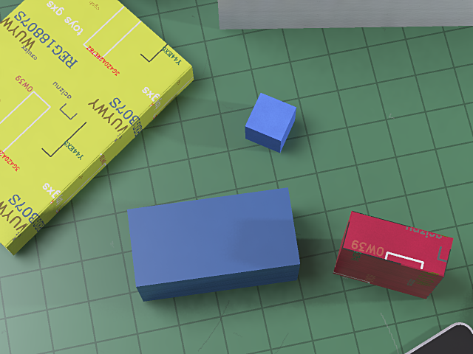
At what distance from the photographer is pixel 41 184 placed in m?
0.851

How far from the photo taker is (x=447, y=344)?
834 mm

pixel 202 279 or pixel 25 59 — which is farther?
pixel 25 59

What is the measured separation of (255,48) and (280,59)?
22mm

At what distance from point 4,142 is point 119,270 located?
0.428ft

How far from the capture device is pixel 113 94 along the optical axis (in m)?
0.871

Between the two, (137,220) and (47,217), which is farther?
(47,217)

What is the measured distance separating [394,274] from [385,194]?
0.089 metres

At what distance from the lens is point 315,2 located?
87.1cm

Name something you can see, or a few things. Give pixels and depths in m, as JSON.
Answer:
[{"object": "box", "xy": [392, 255], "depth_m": 0.775}]

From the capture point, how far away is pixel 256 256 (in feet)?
2.638

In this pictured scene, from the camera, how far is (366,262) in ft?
2.613

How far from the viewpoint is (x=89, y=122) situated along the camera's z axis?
865 millimetres

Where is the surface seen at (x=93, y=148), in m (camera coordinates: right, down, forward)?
(-0.108, -0.022, 0.859)

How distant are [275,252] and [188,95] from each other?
16.6 centimetres

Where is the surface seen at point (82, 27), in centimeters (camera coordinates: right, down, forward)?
(-12.0, -11.7, 88.8)

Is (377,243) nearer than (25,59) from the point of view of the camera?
Yes

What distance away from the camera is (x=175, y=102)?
2.950 ft
